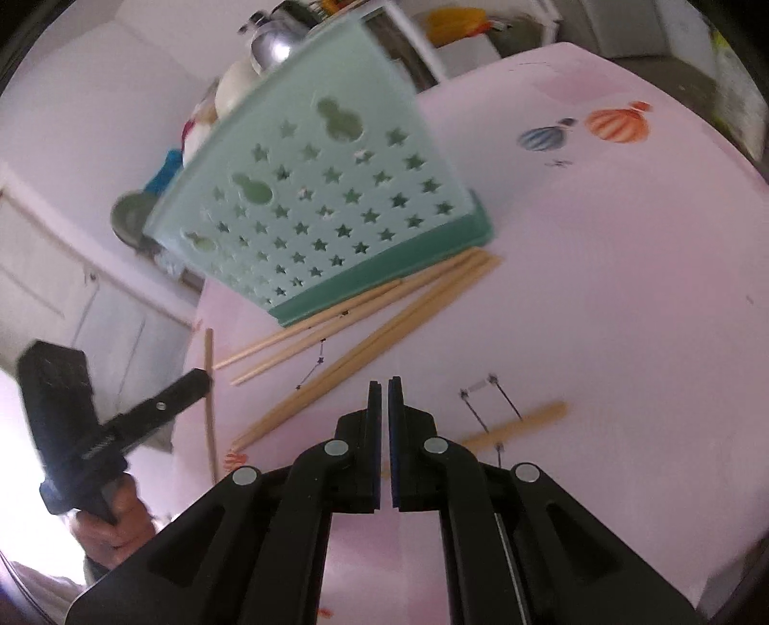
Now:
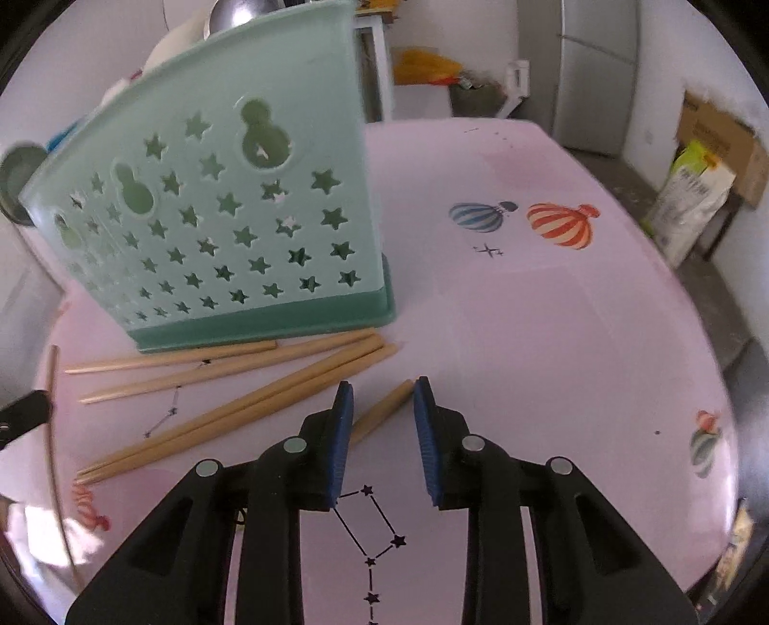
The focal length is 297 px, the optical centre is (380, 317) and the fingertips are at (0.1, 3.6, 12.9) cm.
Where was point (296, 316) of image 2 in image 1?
[411, 252]
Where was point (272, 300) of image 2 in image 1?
[388, 244]
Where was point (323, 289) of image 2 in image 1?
[426, 223]
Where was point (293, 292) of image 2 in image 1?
[403, 232]
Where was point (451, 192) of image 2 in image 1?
[515, 124]
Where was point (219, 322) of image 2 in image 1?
[349, 276]
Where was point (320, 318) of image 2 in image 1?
[431, 249]
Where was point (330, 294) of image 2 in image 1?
[433, 226]
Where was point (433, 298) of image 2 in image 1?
[523, 212]
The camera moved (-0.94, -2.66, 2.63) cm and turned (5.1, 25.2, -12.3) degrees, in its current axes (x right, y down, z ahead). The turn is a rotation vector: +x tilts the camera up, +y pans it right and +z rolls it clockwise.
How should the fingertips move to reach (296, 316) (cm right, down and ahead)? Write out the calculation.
Match in image 1: (411, 252)
Lens distortion: small
Corrected for the turn = (411, 252) rotated by (-5.1, -25.2, 12.3) degrees = (289, 271)
Disparity in y = 271 - 316 = -45 px
Pixels from centre = 271 - 317 = -46 px
Depth = (focal length * move down - pixels from centre * move ahead) / disparity = (297 * (-2.66) - (-46) * 2.63) / (-45) = (-790.02 - (-120.98)) / (-45) = -669.04 / (-45) = 14.9 cm
Right of the camera ~ -4.4 cm
Down from the camera ~ -0.1 cm
Offset = (right, down, depth) - fingertips = (-4.4, -0.1, 14.9) - (0.1, 3.6, 12.9) = (-4.5, -3.7, 2.0) cm
Between the fingers? no
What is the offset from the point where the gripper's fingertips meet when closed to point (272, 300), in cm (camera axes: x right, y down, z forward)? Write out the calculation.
Match in image 1: (388, 244)
Lens distortion: small
Corrected for the turn = (388, 244) rotated by (-5.1, -25.2, 12.3) degrees = (266, 256)
Disparity in y = 256 - 300 = -44 px
Pixels from centre = 256 - 317 = -61 px
Depth = (focal length * move down - pixels from centre * move ahead) / disparity = (297 * (-2.66) - (-61) * 2.63) / (-44) = (-790.02 - (-160.43)) / (-44) = -629.59 / (-44) = 14.3 cm
Right of the camera ~ -5.5 cm
Down from the camera ~ -0.9 cm
Offset = (right, down, depth) - fingertips = (-5.5, -0.9, 14.3) - (0.1, 3.6, 12.9) = (-5.6, -4.5, 1.4) cm
Between the fingers? no
